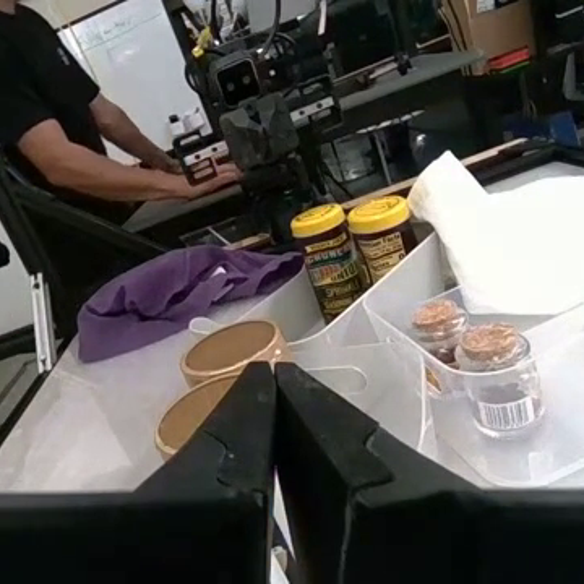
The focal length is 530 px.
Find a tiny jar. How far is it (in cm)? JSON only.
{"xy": [493, 351], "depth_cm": 28.9}
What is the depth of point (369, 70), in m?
1.134
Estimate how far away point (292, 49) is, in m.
0.545
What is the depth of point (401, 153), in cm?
102.3
